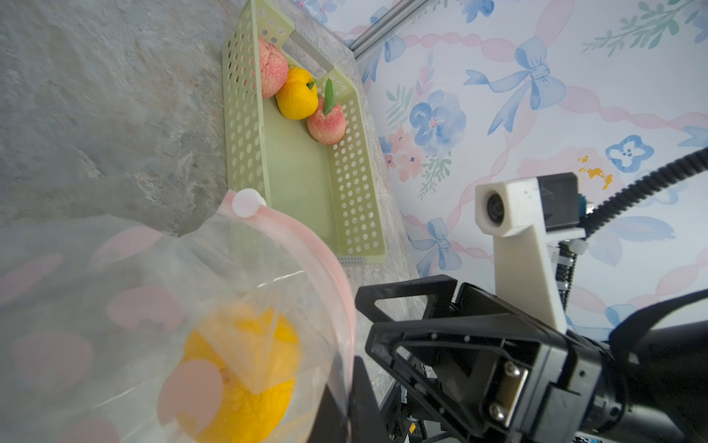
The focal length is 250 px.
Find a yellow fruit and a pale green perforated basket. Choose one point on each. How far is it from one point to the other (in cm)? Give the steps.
Yellow fruit: pixel (296, 97), depth ≈ 35.7 cm
Pale green perforated basket: pixel (313, 180), depth ≈ 40.9 cm
Difference across the image ≈ 10.5 cm
Depth difference = 40.9 - 35.7 = 5.2 cm
Total distance = √(difference across the image² + depth difference²) = √(10.5² + 5.2²) = 11.7 cm
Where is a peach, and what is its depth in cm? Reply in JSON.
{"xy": [325, 126], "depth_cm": 39.8}
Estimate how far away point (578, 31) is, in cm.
49.6
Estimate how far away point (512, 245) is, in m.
0.153
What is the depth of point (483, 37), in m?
0.575
